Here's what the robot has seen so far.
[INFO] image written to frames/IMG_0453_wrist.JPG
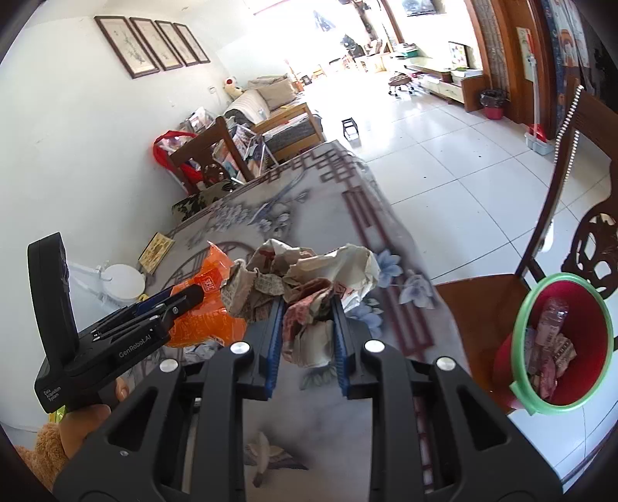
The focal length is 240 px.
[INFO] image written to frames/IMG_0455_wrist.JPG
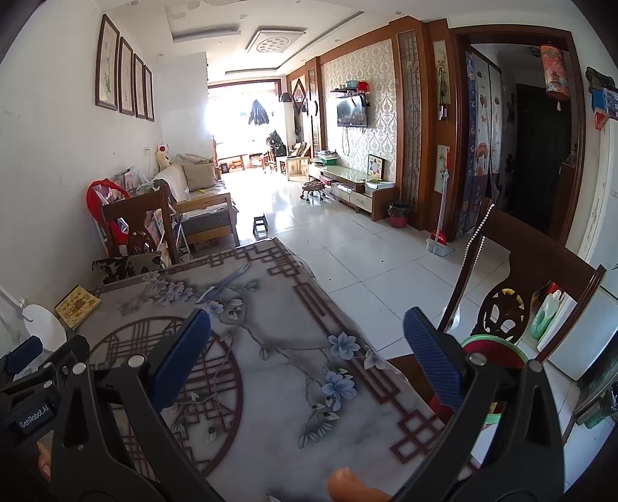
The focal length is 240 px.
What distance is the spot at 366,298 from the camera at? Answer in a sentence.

The spot at 366,298 lies at roughly 5.2 ft from the camera.

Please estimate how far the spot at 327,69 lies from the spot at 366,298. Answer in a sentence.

The 3D distance between the spot at 327,69 and the spot at 366,298 comes to 11.9 ft.

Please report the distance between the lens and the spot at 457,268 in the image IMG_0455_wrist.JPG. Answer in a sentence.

The z-distance from the camera to the spot at 457,268 in the image IMG_0455_wrist.JPG is 5.8 ft.

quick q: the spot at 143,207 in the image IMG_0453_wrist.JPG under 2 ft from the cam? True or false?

False

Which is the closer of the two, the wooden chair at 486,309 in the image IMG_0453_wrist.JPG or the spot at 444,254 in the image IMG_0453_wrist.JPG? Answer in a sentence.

When the wooden chair at 486,309 in the image IMG_0453_wrist.JPG and the spot at 444,254 in the image IMG_0453_wrist.JPG are compared by distance to the camera, the closer is the wooden chair at 486,309 in the image IMG_0453_wrist.JPG.

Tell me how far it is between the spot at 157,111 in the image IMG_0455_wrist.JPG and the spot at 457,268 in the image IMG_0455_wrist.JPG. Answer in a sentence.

As the crow flies, the spot at 157,111 in the image IMG_0455_wrist.JPG to the spot at 457,268 in the image IMG_0455_wrist.JPG is 13.7 ft.

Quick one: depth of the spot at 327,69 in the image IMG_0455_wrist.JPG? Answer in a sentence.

The depth of the spot at 327,69 in the image IMG_0455_wrist.JPG is 10.5 ft.

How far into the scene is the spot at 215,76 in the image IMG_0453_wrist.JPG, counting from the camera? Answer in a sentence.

Relative to the camera, the spot at 215,76 in the image IMG_0453_wrist.JPG sits at a depth of 7.8 ft.

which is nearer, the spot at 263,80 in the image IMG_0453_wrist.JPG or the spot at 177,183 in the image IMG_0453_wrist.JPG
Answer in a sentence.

Looking at the spot at 263,80 in the image IMG_0453_wrist.JPG and the spot at 177,183 in the image IMG_0453_wrist.JPG, what sits nearer the lens is the spot at 177,183 in the image IMG_0453_wrist.JPG.

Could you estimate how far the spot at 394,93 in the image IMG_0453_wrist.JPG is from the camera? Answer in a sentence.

From the lens, the spot at 394,93 in the image IMG_0453_wrist.JPG is about 8.4 ft away.

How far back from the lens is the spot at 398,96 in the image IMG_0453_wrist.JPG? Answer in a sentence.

The camera sees the spot at 398,96 in the image IMG_0453_wrist.JPG at a depth of 8.4 ft.

